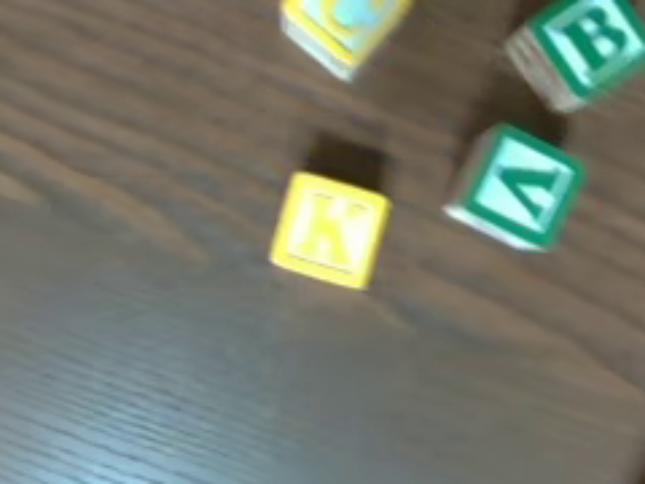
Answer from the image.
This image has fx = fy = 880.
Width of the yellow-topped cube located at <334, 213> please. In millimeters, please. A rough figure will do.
32 mm

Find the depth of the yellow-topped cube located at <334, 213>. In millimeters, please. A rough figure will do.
273 mm

